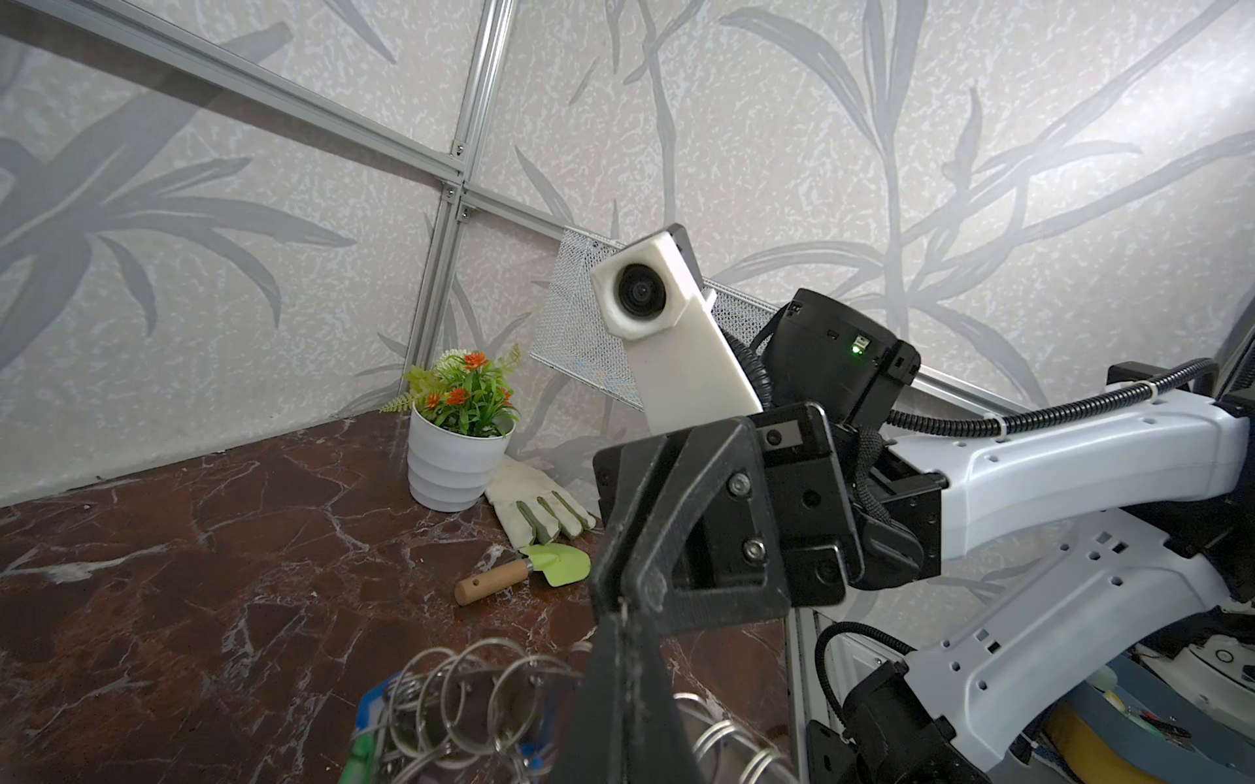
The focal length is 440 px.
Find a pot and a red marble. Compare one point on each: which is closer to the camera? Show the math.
Pot: pixel (451, 461), depth: about 53.4 cm
Red marble: pixel (224, 589), depth: about 38.1 cm
Comparison: 38.1 < 53.4
Closer to the camera: red marble
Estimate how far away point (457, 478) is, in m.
0.550
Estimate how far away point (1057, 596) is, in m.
0.314
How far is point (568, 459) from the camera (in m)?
0.767
